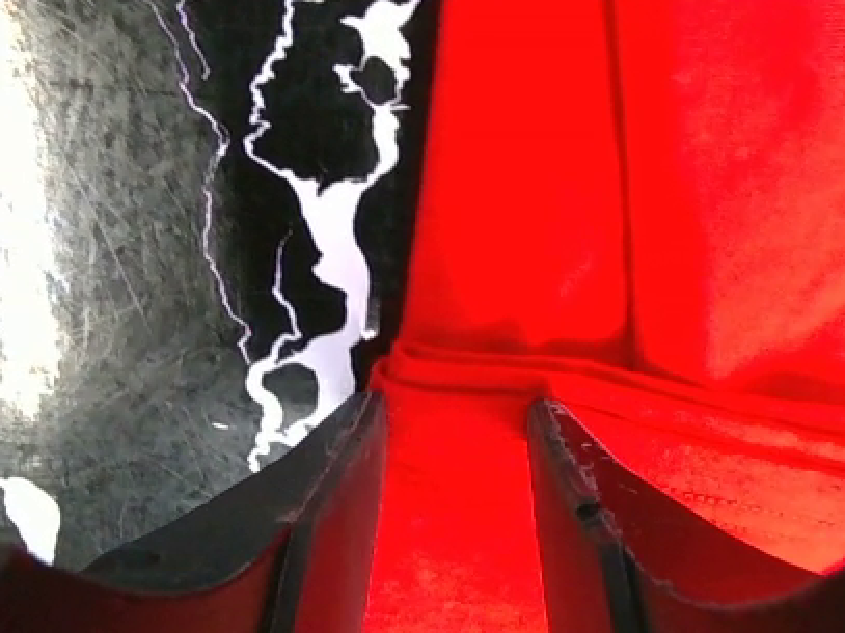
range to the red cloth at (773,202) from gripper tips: 6.8 cm
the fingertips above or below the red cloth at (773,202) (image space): below
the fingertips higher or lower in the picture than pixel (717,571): higher
